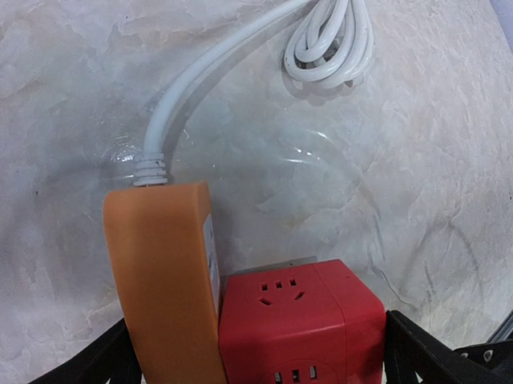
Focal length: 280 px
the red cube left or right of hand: right
